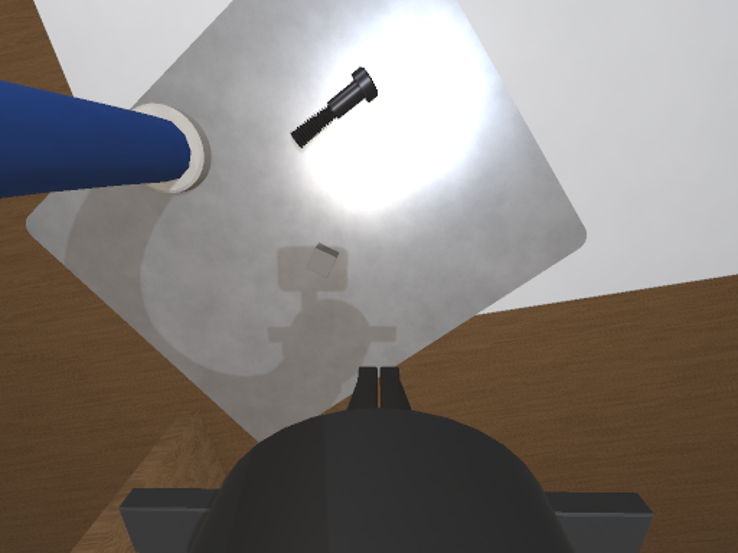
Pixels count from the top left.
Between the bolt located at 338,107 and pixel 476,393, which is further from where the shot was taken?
pixel 476,393

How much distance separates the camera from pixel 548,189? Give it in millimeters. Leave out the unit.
368

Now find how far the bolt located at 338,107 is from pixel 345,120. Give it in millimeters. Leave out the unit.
27

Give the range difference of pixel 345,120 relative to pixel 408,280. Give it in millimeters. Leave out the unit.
-57

